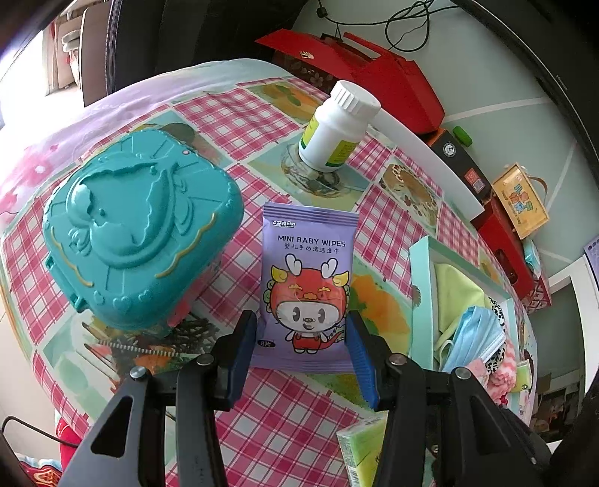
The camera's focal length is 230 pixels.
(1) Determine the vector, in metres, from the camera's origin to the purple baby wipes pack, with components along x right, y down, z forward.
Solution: 0.004, 0.015, 0.124
